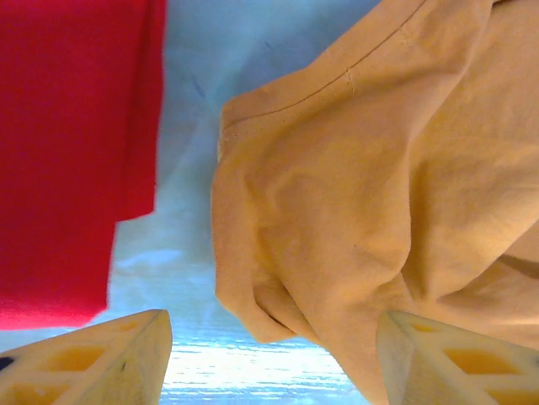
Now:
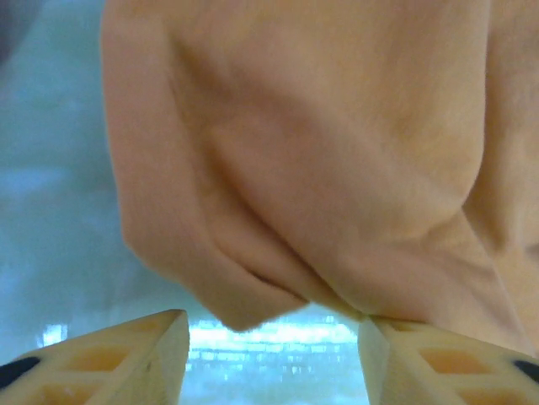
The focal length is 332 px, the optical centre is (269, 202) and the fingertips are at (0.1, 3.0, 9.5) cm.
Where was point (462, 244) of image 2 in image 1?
[398, 295]
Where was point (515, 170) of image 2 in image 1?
[435, 248]
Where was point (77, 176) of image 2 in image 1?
[188, 253]
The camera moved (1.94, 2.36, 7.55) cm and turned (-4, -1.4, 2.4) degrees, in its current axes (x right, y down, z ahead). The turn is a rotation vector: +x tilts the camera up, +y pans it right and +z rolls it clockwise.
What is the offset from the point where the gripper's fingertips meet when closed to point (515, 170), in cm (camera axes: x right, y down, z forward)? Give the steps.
In image 1: (435, 248)
Lens distortion: small
Without the rotation = (435, 248) rotated by (4, 1.4, -2.4) degrees = (445, 218)
Shift in x = 445 - 515 = -70 px
Pixels from centre = 445 - 269 = 176 px
Depth = (focal length · move right - pixels from centre · move ahead) / shift = (332 · 1.94 - 176 · 7.55) / (-70) = (644.08 - 1328.8) / (-70) = -684.72 / (-70) = 9.8 cm
Right of the camera = (x - centre x) · depth / focal length = (515 - 269) · 9.8 / 332 = 7.3 cm
Down from the camera = (y - centre y) · depth / focal length = (170 - 202) · 9.8 / 332 = -0.9 cm
Offset = (right, down, depth) - fingertips = (7.3, -0.9, 9.8) - (0.1, 3.0, 9.5) = (7.2, -3.9, 0.3) cm
Would the fingertips close on that exact spot? no
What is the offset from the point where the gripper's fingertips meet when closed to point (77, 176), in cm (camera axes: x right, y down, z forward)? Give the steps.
In image 1: (188, 253)
Lens distortion: small
Without the rotation = (188, 253) rotated by (4, 1.4, -2.4) degrees = (199, 232)
Shift in x = 199 - 77 = 122 px
Pixels from centre = 199 - 269 = -70 px
Depth = (focal length · move right - pixels from centre · move ahead) / shift = (332 · 1.94 - (-70) · 7.55) / 122 = (644.08 - (-528.5)) / 122 = 1172.58 / 122 = 9.6 cm
Right of the camera = (x - centre x) · depth / focal length = (77 - 269) · 9.6 / 332 = -5.6 cm
Down from the camera = (y - centre y) · depth / focal length = (176 - 202) · 9.6 / 332 = -0.8 cm
Offset = (right, down, depth) - fingertips = (-5.6, -0.8, 9.6) - (0.1, 3.0, 9.5) = (-5.7, -3.8, 0.1) cm
Would the fingertips close on that exact spot? no
